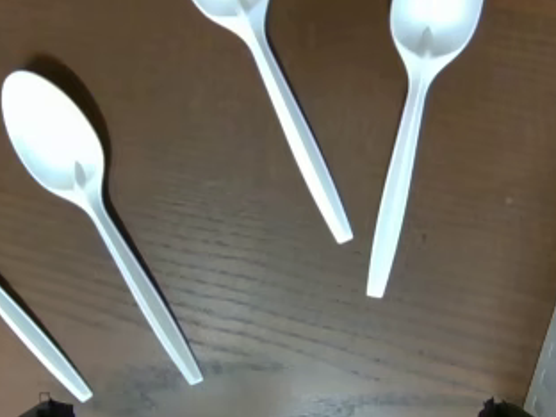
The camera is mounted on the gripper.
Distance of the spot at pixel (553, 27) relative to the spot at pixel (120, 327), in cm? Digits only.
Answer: 24.4
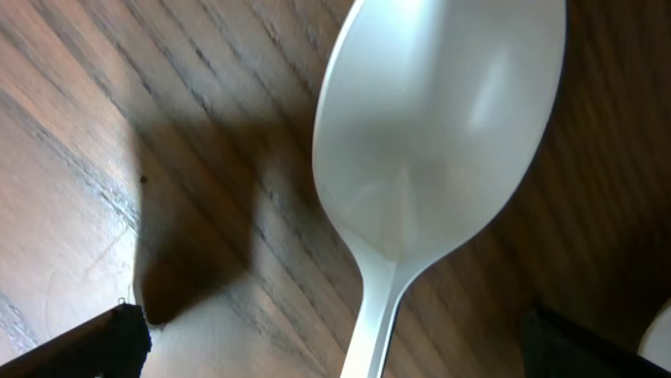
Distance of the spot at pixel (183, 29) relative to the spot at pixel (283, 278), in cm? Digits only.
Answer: 5.6
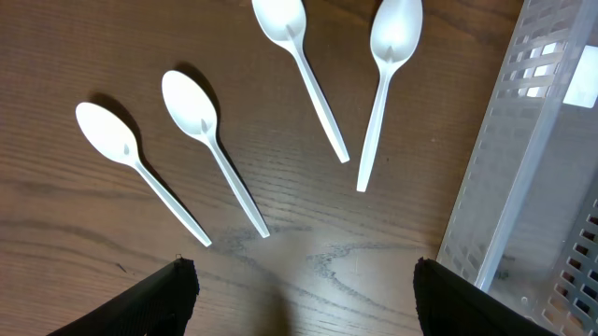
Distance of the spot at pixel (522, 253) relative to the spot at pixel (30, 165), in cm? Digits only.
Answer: 47.4
